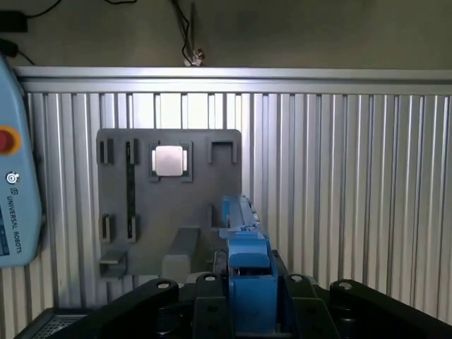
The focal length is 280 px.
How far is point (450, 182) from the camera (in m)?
0.430
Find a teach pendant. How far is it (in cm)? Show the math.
Pixel: (14, 191)
Opposite edges: (21, 87), (21, 265)
Span in pixels = 265 - 87 = 178 px
Real span ≈ 24.1 cm
Depth = focal length · real span / span in pixels = 280 · 24.1 / 178 = 37.9 cm
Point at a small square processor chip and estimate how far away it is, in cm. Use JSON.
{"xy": [170, 159], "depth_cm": 38.7}
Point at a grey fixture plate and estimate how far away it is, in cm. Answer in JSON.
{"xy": [184, 212], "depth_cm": 40.9}
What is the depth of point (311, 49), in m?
1.220
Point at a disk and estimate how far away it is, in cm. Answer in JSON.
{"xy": [244, 236], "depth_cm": 13.0}
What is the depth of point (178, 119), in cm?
40.4
